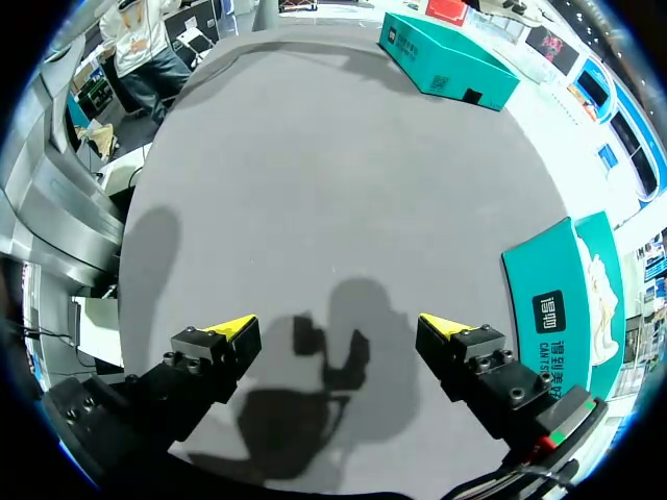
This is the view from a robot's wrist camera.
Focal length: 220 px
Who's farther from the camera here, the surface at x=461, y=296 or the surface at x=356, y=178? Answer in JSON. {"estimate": "surface at x=356, y=178"}
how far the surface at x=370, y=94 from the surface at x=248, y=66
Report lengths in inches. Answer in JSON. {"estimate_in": 14.1}
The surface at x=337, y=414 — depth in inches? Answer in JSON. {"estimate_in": 7.7}
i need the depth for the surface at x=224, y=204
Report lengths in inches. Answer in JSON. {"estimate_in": 10.9}
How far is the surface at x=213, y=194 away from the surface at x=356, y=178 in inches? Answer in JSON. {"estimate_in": 8.3}
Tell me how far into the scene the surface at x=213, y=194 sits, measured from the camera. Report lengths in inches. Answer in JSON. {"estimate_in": 11.1}
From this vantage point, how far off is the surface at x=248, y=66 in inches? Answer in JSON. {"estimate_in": 16.9}
